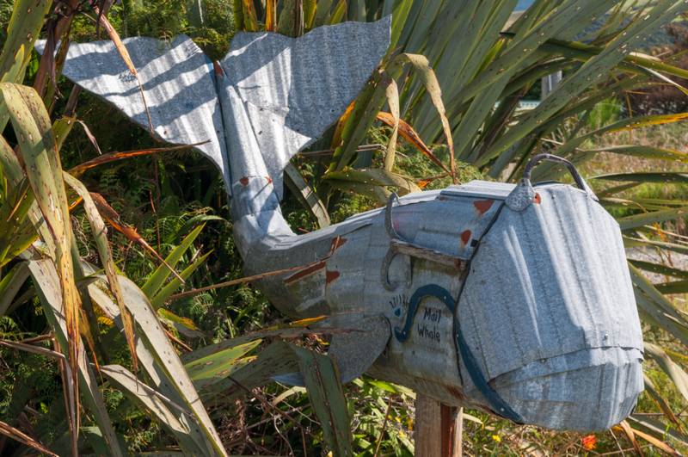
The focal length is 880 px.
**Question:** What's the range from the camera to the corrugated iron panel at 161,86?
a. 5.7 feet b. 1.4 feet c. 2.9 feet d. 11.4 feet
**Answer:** a

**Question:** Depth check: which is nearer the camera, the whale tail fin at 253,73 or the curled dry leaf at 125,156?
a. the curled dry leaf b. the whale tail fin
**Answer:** a

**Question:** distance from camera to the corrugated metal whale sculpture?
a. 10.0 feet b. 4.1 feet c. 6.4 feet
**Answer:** b

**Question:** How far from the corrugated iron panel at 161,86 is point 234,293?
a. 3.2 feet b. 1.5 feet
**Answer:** b

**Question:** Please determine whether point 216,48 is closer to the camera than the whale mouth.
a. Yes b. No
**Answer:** b

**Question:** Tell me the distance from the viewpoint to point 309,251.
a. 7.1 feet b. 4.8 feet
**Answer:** b

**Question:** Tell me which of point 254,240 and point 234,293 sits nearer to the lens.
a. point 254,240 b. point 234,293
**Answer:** a

